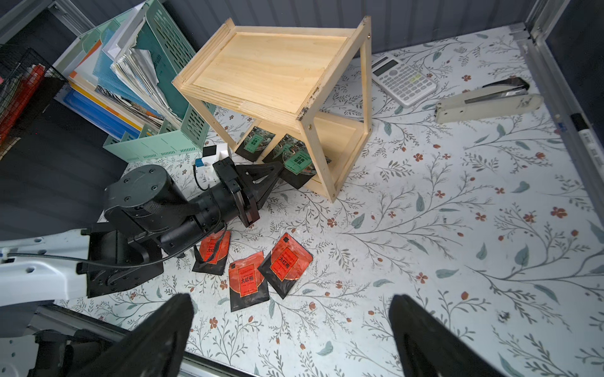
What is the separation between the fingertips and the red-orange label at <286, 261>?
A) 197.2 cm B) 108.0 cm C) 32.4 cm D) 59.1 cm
C
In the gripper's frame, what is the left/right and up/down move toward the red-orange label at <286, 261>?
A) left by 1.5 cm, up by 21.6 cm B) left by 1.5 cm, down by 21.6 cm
B
